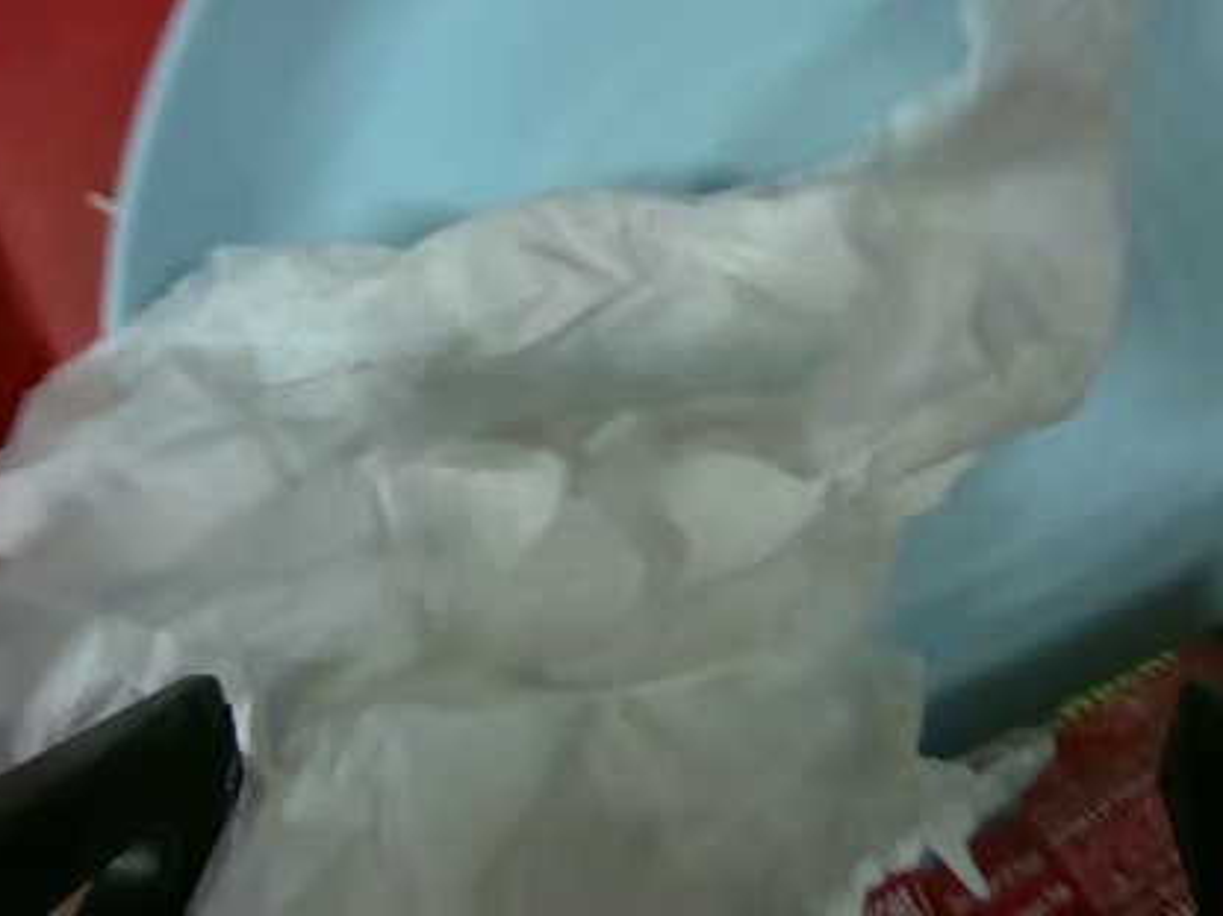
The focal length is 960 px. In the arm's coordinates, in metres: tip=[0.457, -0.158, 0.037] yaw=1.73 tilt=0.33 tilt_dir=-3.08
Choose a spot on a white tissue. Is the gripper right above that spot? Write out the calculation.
White tissue: at (481, 484)
Where the gripper would land: (694, 627)
Offset right in the image ≈ -0.026 m
Offset up in the image ≈ 0.018 m
Image right, in the arm's axes = (cos(yaw), sin(yaw)) = (cos(1.73), sin(1.73)) = (-0.159, 0.987)
Image up, in the arm's axes = (-sin(yaw), cos(yaw)) = (-0.987, -0.159)
Move = offset right × image right + offset up × image up = -0.026 × (-0.159, 0.987) + 0.018 × (-0.987, -0.159) = (-0.014, -0.029) m
Goal = tip + move = (0.457, -0.158) + (-0.014, -0.029) = (0.443, -0.187) m
Length of the move = √((-0.014)² + (-0.029)²) = 0.032 m
Lined up (within 0.02 m)? 0.032 ≥ 0.02, so no
